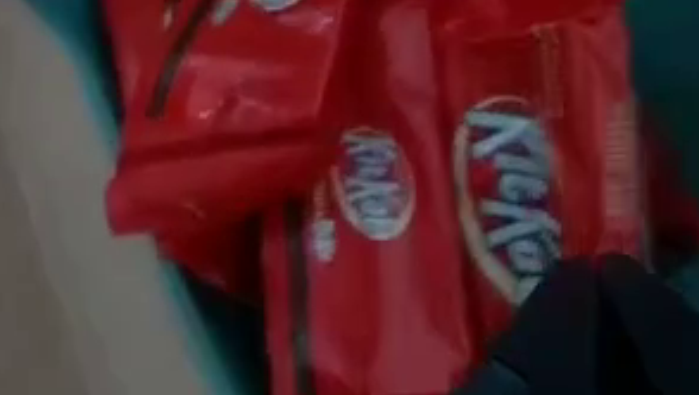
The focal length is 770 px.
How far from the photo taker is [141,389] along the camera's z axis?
0.551 feet

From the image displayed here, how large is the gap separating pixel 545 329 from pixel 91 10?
11.0 cm

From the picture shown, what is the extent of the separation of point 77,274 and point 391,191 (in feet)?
0.274

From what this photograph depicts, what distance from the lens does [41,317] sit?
17.7 cm

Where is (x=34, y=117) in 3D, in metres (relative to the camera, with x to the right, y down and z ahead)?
(-0.070, -0.019, 0.192)

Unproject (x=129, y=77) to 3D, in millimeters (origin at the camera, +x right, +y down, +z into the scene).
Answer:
(-36, -21, 139)

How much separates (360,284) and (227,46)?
4.6 cm

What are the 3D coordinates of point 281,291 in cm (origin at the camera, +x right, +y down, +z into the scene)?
(-1.0, 1.5, 12.8)

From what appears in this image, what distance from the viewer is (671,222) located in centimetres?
13.3

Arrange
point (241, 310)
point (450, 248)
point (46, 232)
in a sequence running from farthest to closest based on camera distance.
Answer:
point (46, 232) > point (241, 310) > point (450, 248)

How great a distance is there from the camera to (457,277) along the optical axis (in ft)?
0.390

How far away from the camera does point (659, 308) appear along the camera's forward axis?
0.268ft

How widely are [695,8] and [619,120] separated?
0.032 m

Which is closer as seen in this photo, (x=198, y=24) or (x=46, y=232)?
(x=198, y=24)

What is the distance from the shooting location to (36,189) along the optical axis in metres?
0.186

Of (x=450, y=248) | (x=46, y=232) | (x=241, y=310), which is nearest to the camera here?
(x=450, y=248)

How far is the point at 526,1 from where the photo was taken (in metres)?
0.124

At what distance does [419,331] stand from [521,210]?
0.024 m

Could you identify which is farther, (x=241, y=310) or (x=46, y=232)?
(x=46, y=232)

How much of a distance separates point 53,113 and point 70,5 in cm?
4.7

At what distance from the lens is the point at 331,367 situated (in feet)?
0.398

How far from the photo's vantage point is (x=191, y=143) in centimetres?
12.9
